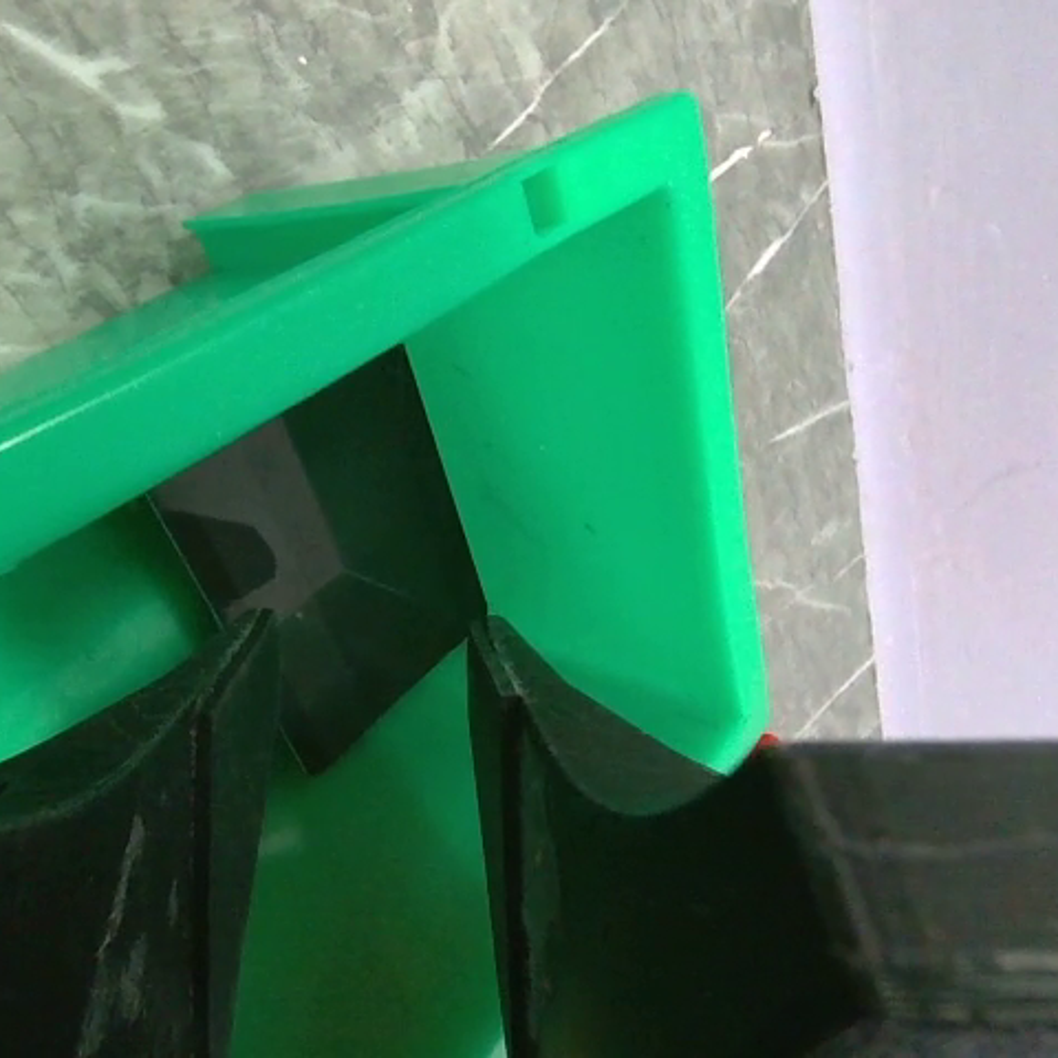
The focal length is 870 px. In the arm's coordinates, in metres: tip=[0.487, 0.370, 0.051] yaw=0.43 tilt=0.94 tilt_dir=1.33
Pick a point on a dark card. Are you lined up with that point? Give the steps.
Dark card: at (325, 585)
Where the gripper would land if it went straight down: (301, 588)
Offset right in the picture: about 0.005 m
Offset up in the picture: about 0.000 m
Picture right, in the arm's axes = (cos(yaw), sin(yaw)) = (cos(0.43), sin(0.43)) = (0.909, 0.417)
Picture up, in the arm's axes = (-sin(yaw), cos(yaw)) = (-0.417, 0.909)
Move = offset right * picture right + offset up * picture up = 0.005 * (0.909, 0.417) + 0.000 * (-0.417, 0.909) = (0.005, 0.002) m
Target = tip + move = (0.487, 0.370) + (0.005, 0.002) = (0.492, 0.372) m
Length of the move = sqrt(0.005^2 + 0.002^2) = 0.005 m
Lined up (within 0.02 m)? 0.005 < 0.02, so yes
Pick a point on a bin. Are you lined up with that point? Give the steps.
Bin: at (611, 444)
Where the gripper would land if it went straight down: (301, 588)
Offset right in the picture: about 0.030 m
Offset up in the picture: about 0.031 m
Picture right, in the arm's axes = (cos(yaw), sin(yaw)) = (cos(0.43), sin(0.43)) = (0.909, 0.417)
Picture up, in the arm's axes = (-sin(yaw), cos(yaw)) = (-0.417, 0.909)
Move = offset right * picture right + offset up * picture up = 0.030 * (0.909, 0.417) + 0.031 * (-0.417, 0.909) = (0.014, 0.041) m
Target = tip + move = (0.487, 0.370) + (0.014, 0.041) = (0.501, 0.411) m
Length of the move = sqrt(0.014^2 + 0.041^2) = 0.043 m
Lined up (within 0.02 m)? 0.043 >= 0.02, so no
